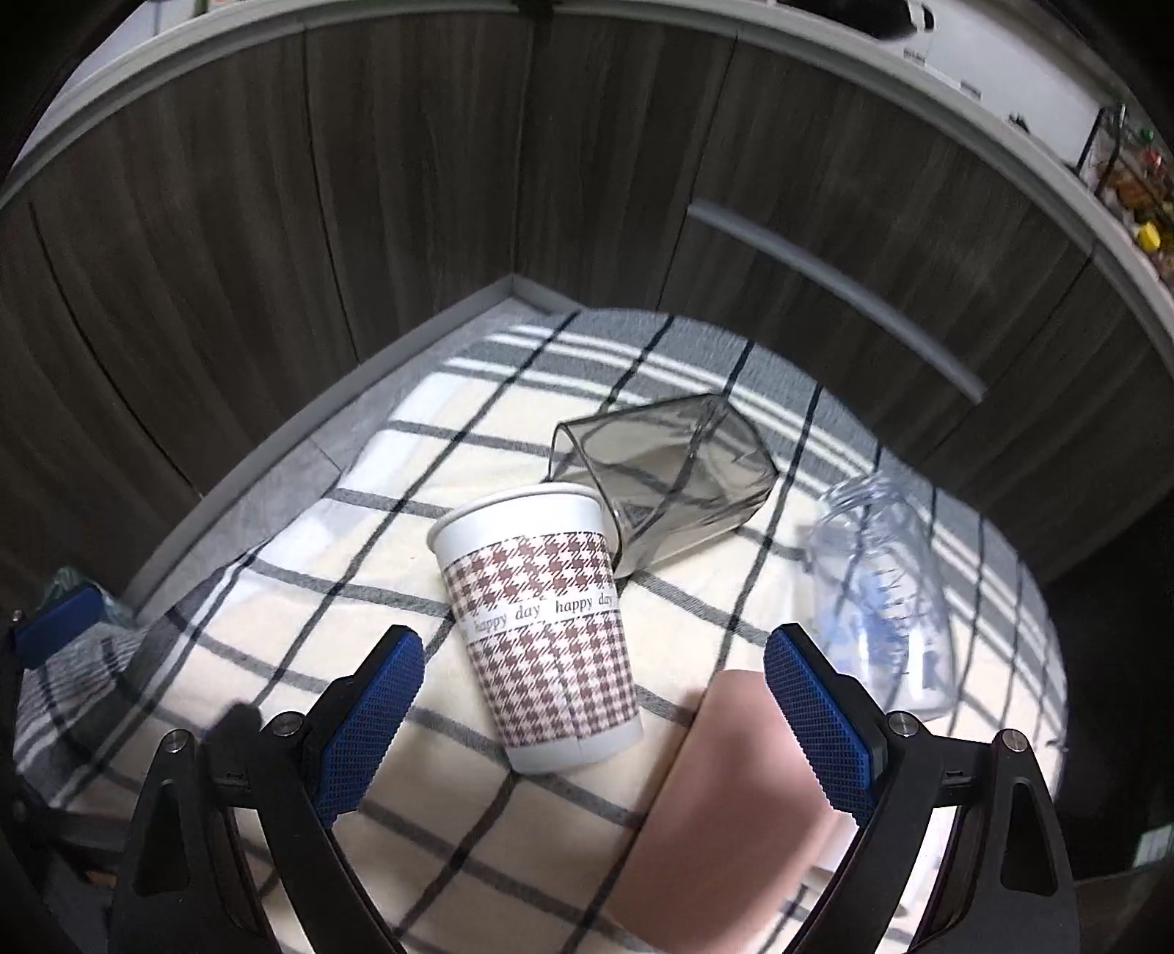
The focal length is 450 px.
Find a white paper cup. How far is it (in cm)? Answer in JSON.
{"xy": [540, 624], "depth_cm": 14.0}
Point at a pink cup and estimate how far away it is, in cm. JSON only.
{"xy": [734, 793], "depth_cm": 12.0}
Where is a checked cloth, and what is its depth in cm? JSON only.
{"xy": [294, 624], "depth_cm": 17.4}
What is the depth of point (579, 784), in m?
0.163
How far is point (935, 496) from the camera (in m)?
0.281
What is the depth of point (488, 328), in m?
0.990
